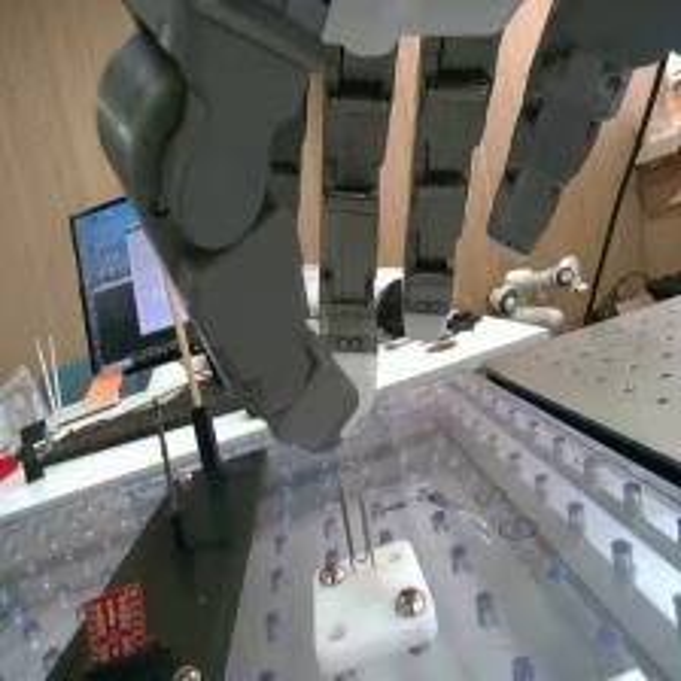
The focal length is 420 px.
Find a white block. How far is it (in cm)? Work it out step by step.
Position in the image: (372, 615)
Edges: (314, 626), (426, 587)
Apparent span = sqrt((426 - 314)**2 + (626 - 587)**2) = 119 px
True span ~ 3.9 cm
Depth = focal length * true span / apparent span = 420 * 3.9 / 119 = 13.8 cm
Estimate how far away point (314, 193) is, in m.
2.654
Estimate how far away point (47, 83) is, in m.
2.570
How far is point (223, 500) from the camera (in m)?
0.249
